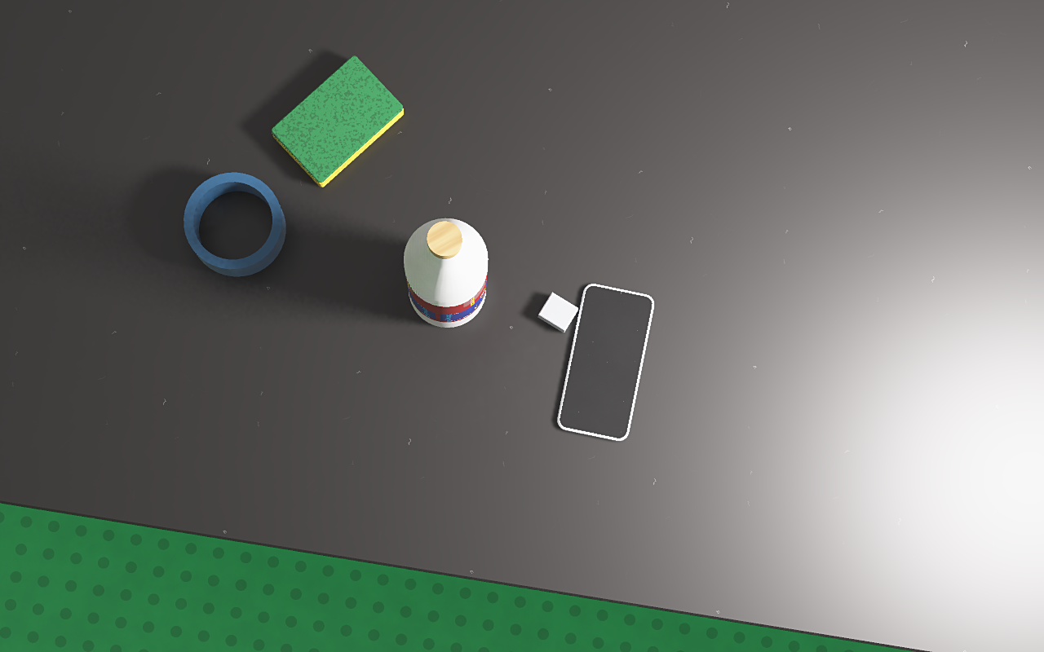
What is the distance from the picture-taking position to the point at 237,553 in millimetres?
3110

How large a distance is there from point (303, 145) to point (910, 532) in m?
0.702

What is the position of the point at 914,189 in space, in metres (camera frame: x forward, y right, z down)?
(2.273, 0.389, -0.135)

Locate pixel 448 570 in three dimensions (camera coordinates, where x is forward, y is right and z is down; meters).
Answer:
(2.214, -0.071, 0.236)

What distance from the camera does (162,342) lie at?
2.235 m

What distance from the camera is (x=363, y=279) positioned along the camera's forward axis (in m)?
2.248

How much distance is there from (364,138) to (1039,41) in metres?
0.682

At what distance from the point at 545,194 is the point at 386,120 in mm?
173

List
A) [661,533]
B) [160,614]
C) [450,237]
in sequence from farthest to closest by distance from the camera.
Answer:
1. [160,614]
2. [661,533]
3. [450,237]

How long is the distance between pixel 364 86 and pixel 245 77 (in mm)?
123

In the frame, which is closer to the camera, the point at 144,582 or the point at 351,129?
the point at 351,129

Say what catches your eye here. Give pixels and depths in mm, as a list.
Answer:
- block (558, 312): 2227 mm
- bottle (446, 272): 2017 mm

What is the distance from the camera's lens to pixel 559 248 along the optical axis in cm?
225.6

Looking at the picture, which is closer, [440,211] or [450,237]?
[450,237]

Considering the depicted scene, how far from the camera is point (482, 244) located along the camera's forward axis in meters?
2.060

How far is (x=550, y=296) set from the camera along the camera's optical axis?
87.74 inches

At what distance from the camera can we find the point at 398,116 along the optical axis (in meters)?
2.254

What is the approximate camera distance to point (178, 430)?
2224 millimetres
